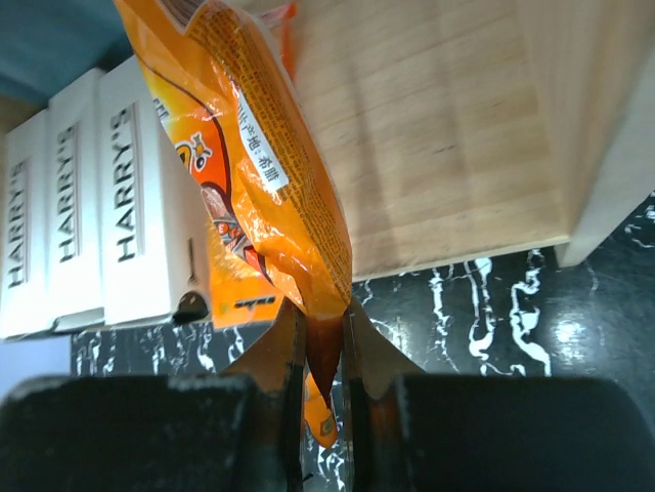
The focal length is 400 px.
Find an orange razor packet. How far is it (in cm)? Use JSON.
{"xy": [217, 79], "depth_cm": 10.7}
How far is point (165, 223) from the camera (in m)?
0.221
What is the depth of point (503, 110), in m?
0.171
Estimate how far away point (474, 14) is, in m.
0.180
